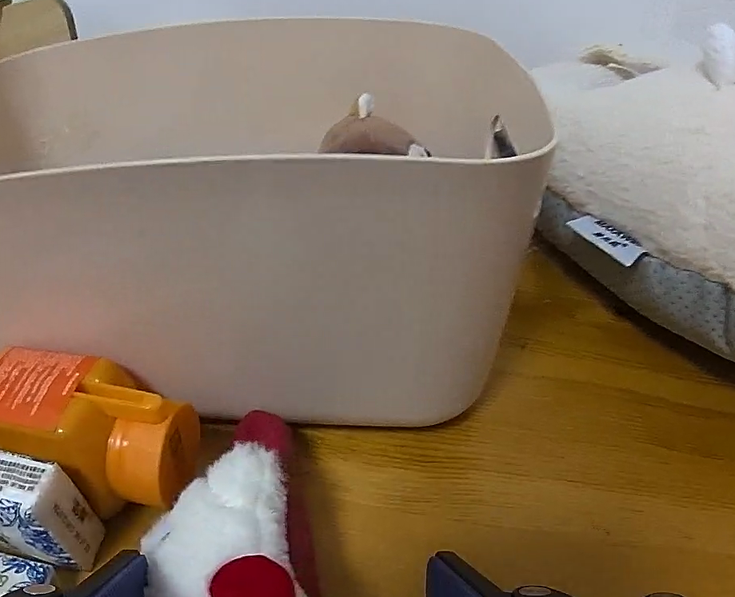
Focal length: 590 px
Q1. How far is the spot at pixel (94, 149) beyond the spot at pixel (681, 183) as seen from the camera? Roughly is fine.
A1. 119 millimetres

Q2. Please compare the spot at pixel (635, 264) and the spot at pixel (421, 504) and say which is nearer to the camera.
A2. The spot at pixel (421, 504)

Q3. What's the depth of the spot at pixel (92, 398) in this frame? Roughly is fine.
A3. 169 millimetres

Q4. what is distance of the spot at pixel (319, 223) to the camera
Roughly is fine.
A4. 158 millimetres

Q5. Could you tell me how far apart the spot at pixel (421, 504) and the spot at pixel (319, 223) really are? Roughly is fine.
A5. 107 millimetres

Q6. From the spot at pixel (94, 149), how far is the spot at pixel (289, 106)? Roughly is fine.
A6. 127 millimetres

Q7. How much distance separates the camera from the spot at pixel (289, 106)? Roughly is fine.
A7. 332 millimetres

